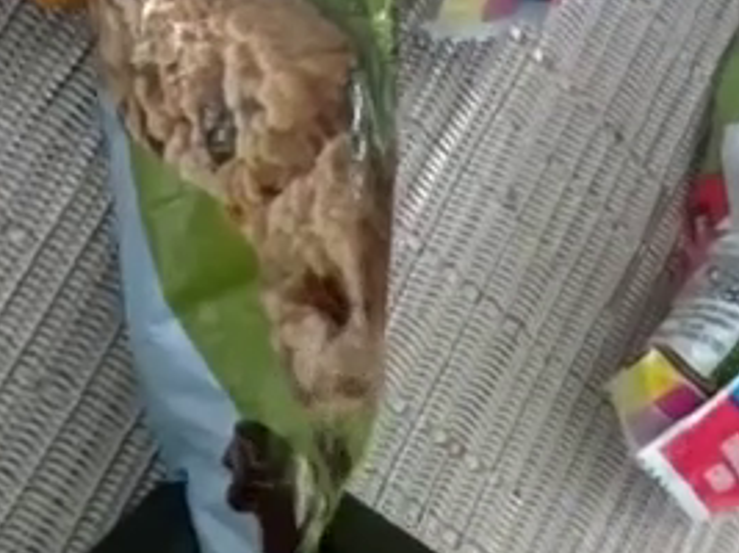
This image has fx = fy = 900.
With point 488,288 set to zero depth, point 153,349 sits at -4.8 cm.
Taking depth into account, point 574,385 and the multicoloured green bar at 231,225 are 7.5 cm apart.
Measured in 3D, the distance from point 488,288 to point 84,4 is 6.9 cm.
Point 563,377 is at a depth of 14.5 cm.
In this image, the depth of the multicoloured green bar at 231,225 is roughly 8.9 cm.
